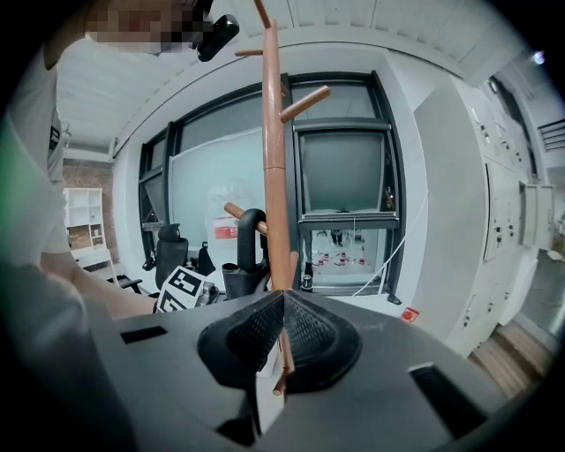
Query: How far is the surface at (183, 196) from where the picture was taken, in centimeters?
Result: 140.6 cm
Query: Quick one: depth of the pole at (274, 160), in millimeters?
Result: 167 mm
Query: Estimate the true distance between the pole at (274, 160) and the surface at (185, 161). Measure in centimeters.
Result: 178.5 cm
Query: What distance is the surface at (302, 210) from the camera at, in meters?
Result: 1.094 m
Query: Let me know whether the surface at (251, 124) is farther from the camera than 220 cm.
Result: no
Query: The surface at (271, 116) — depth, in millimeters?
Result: 157 mm
